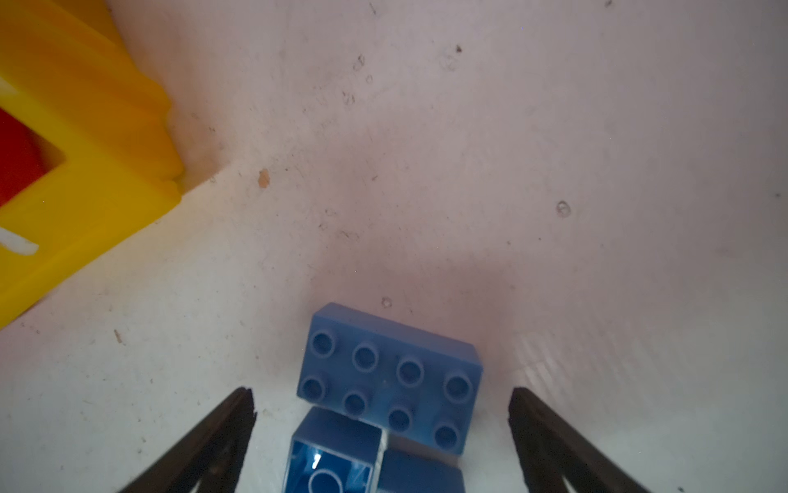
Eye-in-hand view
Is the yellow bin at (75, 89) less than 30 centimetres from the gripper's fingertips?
Yes

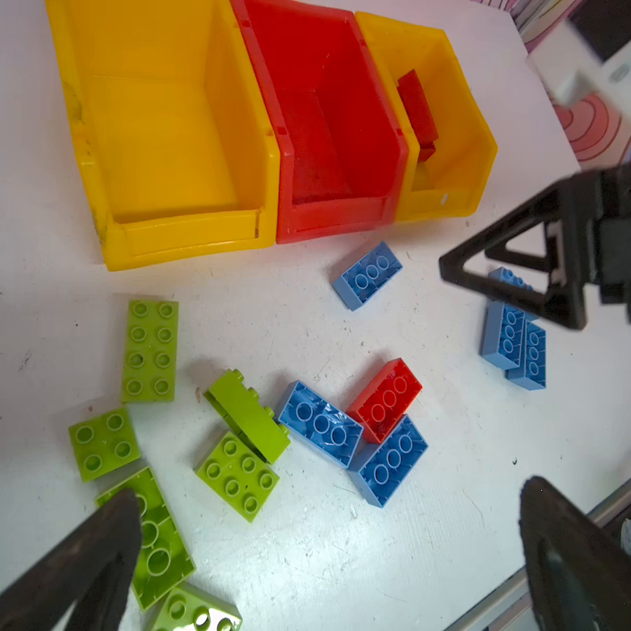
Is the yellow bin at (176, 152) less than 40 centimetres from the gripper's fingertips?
Yes

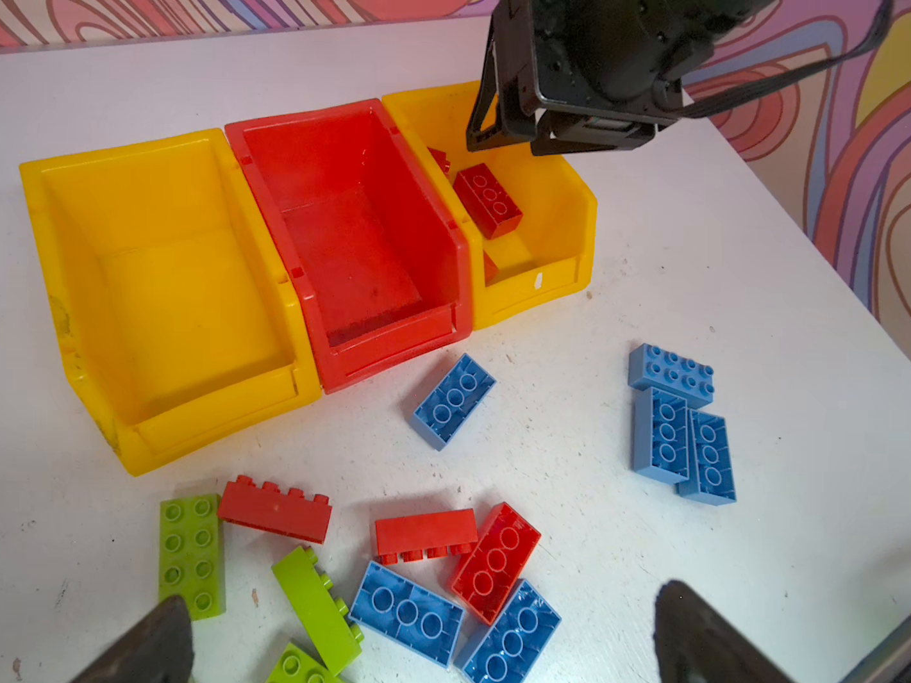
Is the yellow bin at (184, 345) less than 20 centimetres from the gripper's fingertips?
No

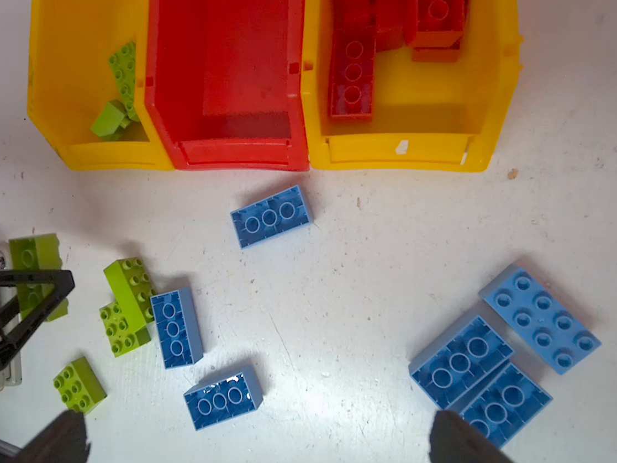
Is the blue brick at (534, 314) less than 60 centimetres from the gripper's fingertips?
Yes

